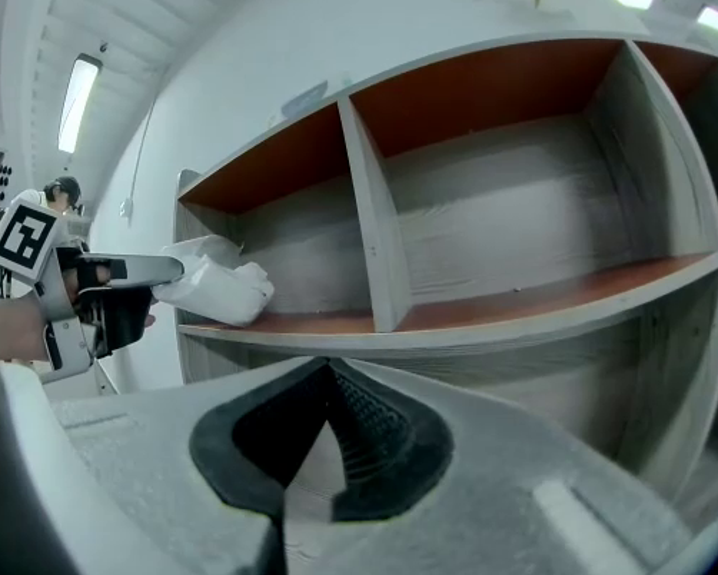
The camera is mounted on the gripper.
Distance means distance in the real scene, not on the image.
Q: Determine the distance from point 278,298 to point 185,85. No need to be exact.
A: About 44 in.
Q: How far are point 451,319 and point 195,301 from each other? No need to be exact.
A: About 9 in.
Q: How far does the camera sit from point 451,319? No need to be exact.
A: About 6 in.
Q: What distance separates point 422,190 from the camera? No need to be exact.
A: About 10 in.
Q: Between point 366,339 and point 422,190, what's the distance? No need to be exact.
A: About 8 in.
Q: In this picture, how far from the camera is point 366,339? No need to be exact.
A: About 6 in.
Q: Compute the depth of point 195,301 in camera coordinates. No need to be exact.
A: About 7 in.
